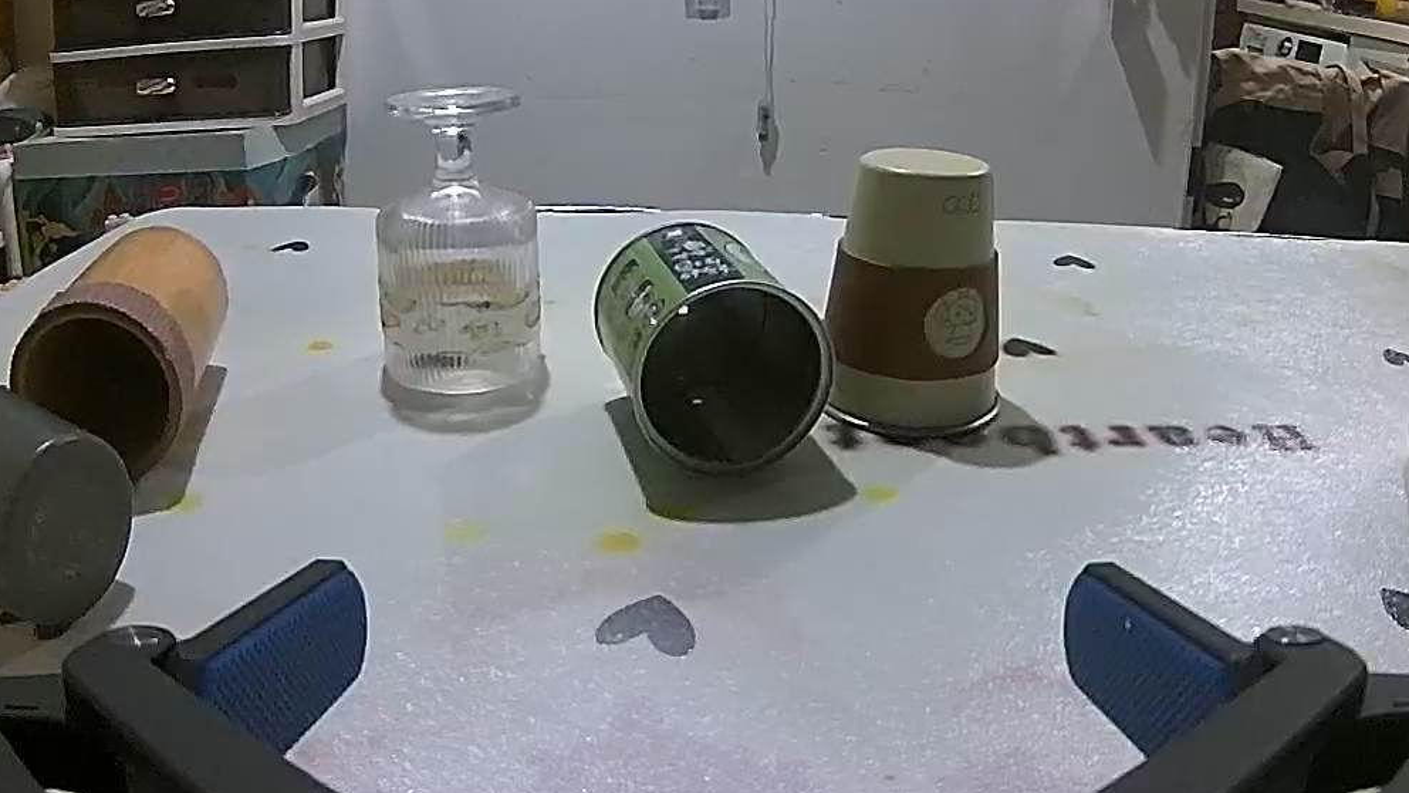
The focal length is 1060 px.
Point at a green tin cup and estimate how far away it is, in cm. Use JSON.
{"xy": [709, 347], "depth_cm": 36.3}
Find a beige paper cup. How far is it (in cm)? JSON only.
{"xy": [916, 311], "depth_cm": 40.3}
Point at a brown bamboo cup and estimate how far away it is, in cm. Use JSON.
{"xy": [121, 323], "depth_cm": 33.2}
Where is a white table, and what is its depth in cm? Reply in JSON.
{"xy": [717, 708], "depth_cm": 26.2}
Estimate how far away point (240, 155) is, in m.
1.019
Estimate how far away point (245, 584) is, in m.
0.298
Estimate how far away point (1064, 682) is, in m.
0.270
